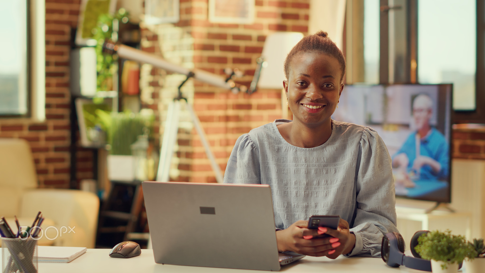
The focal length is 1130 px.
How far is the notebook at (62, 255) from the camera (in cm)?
330.6
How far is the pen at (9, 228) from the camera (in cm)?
308.3
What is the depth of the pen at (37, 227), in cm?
308.6
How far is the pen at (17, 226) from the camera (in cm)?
308.9
